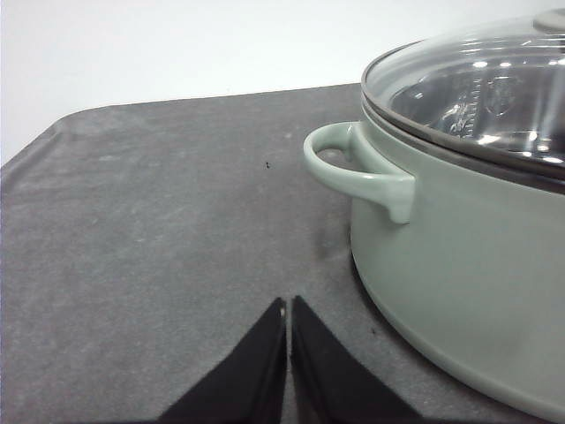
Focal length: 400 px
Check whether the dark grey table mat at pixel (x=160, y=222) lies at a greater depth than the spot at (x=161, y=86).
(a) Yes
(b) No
(b)
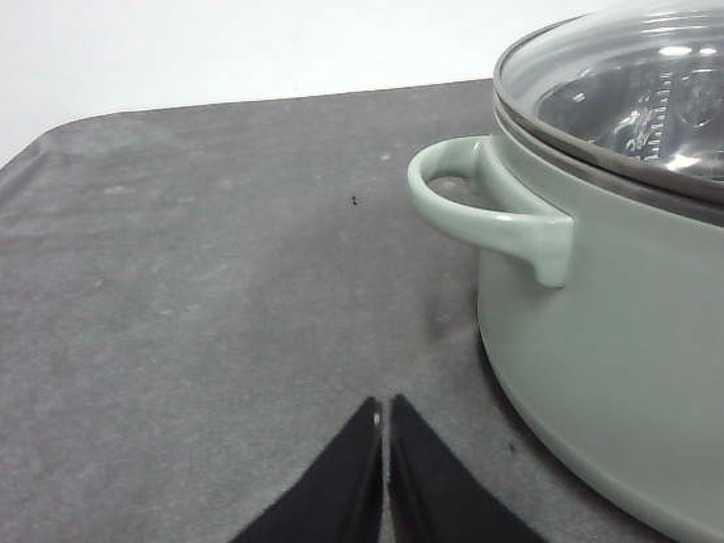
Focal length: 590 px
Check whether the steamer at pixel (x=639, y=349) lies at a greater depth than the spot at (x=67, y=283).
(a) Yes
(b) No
(b)
